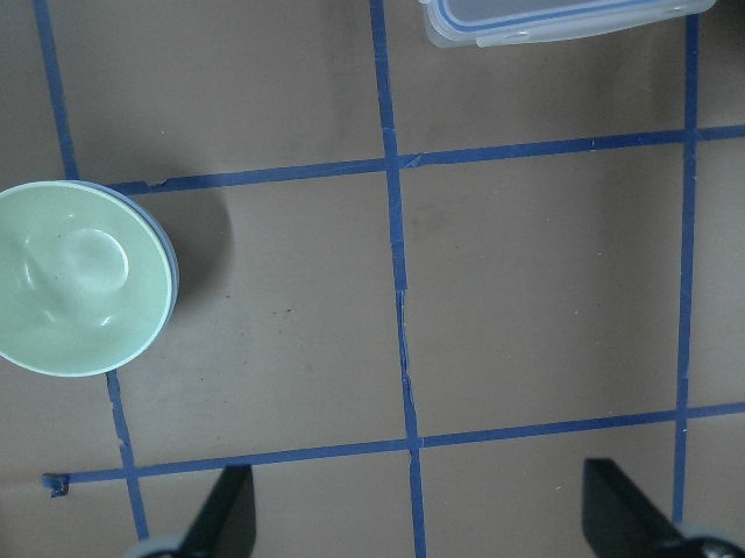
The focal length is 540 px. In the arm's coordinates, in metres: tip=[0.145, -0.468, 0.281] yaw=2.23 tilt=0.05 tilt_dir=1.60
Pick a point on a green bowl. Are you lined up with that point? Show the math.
Green bowl: pixel (89, 270)
Spot straight below the gripper: (377, 302)
Offset right in the image ~ -0.224 m
Offset up in the image ~ 0.034 m
Image right, in the arm's axes = (cos(yaw), sin(yaw)) = (cos(2.23), sin(2.23)) = (-0.612, 0.790)
Image up, in the arm's axes = (-sin(yaw), cos(yaw)) = (-0.790, -0.612)
Move = offset right * image right + offset up * image up = -0.224 * (-0.612, 0.790) + 0.034 * (-0.790, -0.612) = (0.110, -0.198) m
Target = tip + move = (0.145, -0.468) + (0.110, -0.198) = (0.255, -0.666) m
Length of the move = sqrt(0.110**2 + (-0.198)**2) = 0.227 m
Lined up (within 0.02 m)? 0.227 >= 0.02, so no
